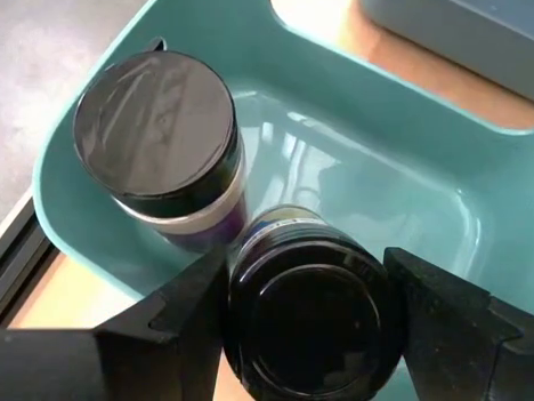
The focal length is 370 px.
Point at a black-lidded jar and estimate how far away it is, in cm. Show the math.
Pixel: (314, 336)
Edges: (228, 302), (402, 302)
Apparent size = 402 - 228 = 174 px
Actual size ≈ 3.9 cm
Distance = focal length * actual size / apparent size = 370 * 3.9 / 174 = 8.3 cm
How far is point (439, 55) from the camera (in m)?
0.25
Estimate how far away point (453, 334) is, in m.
0.07
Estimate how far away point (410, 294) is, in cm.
8.7
